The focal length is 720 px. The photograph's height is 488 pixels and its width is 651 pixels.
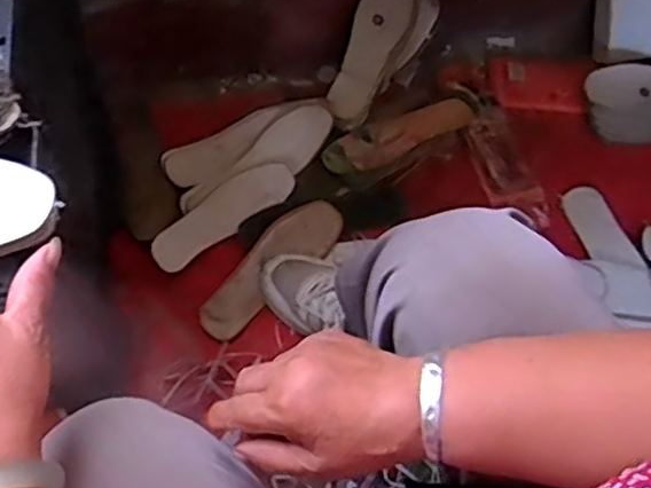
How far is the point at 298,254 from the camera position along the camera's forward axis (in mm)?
908

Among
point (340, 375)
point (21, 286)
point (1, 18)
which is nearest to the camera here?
point (21, 286)

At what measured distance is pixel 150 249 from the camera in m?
0.89

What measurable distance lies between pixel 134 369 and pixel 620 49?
2.715 ft

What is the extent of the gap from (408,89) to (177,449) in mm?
745

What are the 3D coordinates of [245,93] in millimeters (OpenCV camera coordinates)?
(-119, -222, 1051)

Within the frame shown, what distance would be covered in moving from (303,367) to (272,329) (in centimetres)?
50.2

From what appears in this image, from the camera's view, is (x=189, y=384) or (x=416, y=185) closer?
(x=189, y=384)

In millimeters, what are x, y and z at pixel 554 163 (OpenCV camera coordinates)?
(310, -110, 1031)

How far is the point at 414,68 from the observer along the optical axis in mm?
1079

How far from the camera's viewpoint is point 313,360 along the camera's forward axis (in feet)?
1.32

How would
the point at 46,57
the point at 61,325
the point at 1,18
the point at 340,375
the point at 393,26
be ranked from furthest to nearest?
the point at 393,26 > the point at 61,325 > the point at 46,57 > the point at 1,18 > the point at 340,375

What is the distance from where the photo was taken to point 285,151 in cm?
96.2

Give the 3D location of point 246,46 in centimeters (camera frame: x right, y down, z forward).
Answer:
(-11.1, -27.5, 99.6)

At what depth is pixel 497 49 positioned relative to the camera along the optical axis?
1.11m

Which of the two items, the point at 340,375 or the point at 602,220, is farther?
the point at 602,220

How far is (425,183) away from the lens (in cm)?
100.0

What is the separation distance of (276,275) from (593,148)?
1.624ft

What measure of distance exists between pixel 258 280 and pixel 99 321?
0.668 feet

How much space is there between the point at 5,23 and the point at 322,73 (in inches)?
25.06

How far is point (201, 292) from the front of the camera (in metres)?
0.90

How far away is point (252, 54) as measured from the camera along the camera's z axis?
40.00 inches

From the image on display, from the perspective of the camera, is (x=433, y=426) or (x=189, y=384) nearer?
(x=433, y=426)
